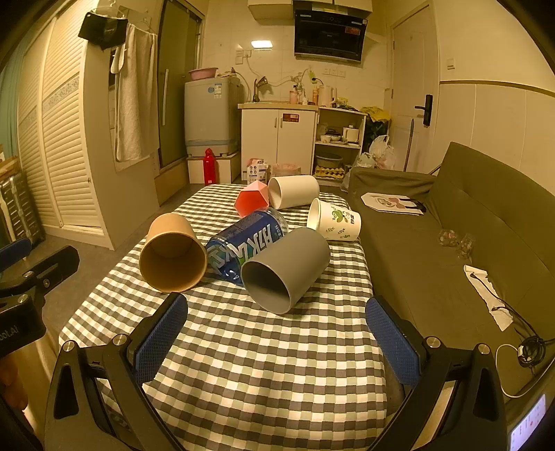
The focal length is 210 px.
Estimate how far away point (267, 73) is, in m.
1.887
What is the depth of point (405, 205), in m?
1.021
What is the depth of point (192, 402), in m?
0.137
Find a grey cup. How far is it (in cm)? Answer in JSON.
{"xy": [280, 274], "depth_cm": 20.4}
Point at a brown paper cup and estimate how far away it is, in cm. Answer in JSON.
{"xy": [172, 259], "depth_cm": 30.5}
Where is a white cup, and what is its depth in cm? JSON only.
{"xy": [334, 223], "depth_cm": 33.7}
